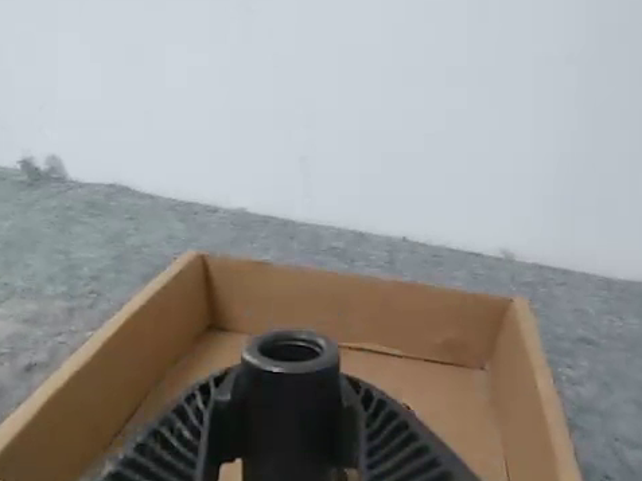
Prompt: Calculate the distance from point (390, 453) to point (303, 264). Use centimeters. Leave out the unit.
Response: 27.8

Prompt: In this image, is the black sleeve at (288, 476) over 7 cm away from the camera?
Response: yes

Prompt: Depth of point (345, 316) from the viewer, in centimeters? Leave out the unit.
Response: 27.9

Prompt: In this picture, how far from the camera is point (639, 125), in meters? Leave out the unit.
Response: 0.359

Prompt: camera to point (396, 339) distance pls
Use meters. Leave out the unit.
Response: 0.279

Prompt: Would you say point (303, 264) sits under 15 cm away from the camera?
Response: no

